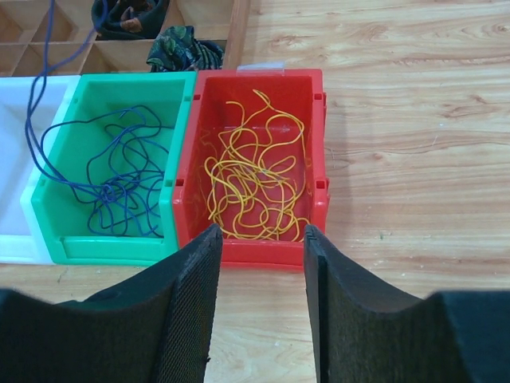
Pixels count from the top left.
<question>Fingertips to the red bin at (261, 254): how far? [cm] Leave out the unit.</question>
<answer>14.0</answer>
